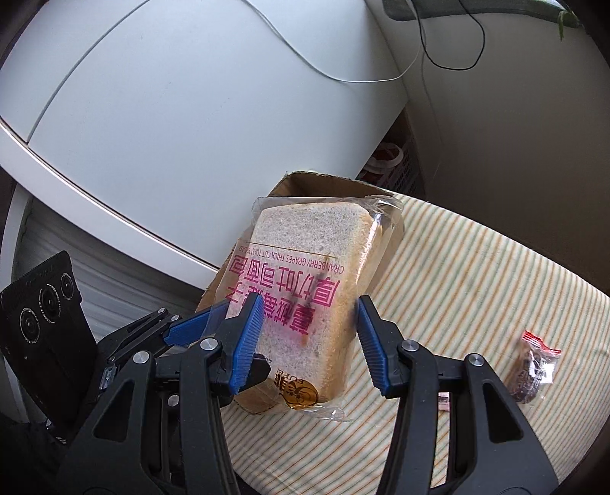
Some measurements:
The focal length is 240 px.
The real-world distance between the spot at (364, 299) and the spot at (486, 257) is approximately 7 inches.
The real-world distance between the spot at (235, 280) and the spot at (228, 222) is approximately 8 inches.
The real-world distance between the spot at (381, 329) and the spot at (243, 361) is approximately 2 inches.
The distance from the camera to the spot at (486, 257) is 7 inches.
